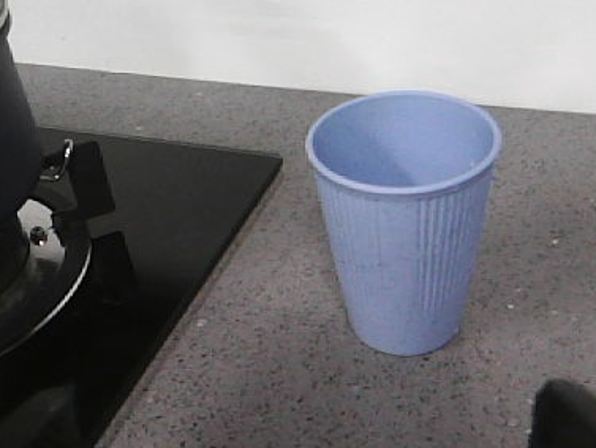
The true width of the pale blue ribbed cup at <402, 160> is 71mm.
